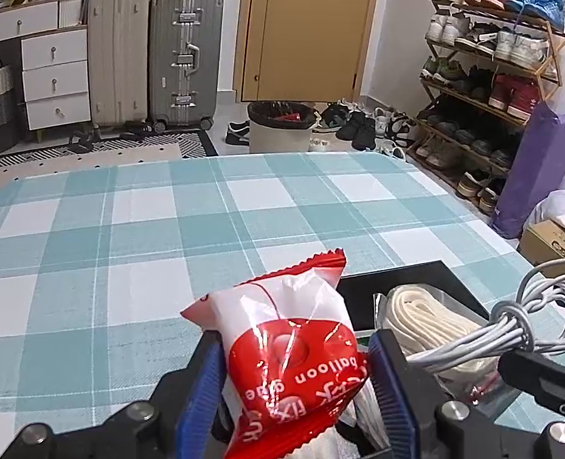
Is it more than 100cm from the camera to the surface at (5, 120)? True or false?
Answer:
True.
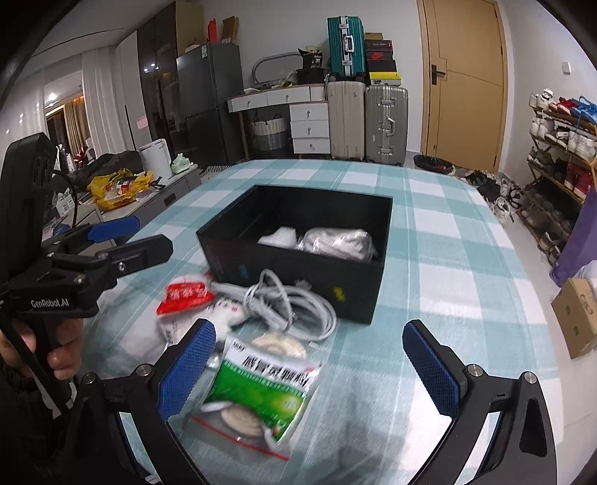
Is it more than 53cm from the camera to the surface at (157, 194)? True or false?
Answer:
True.
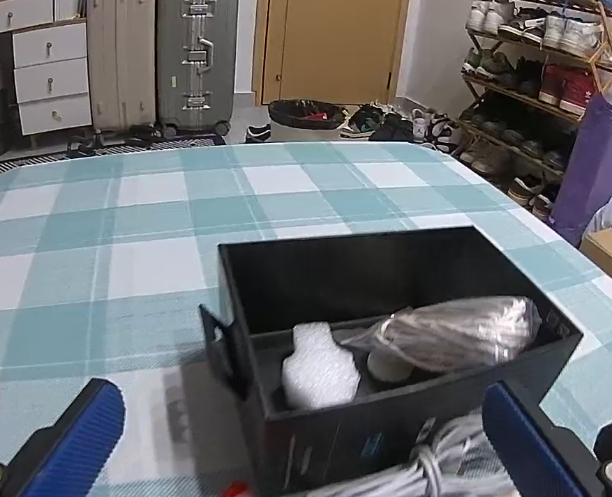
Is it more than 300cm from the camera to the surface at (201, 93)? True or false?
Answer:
False.
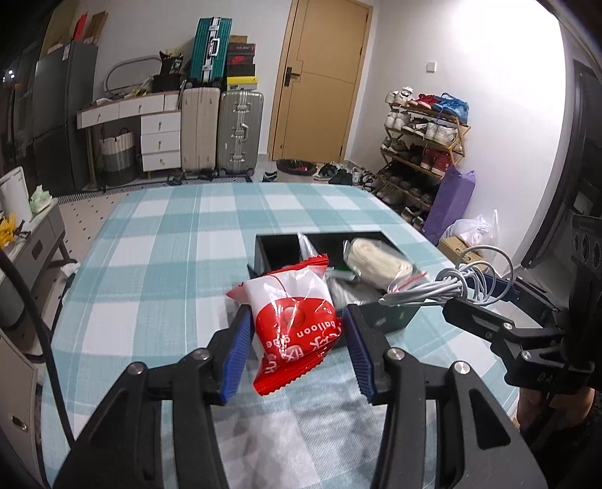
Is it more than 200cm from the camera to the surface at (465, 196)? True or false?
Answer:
False.
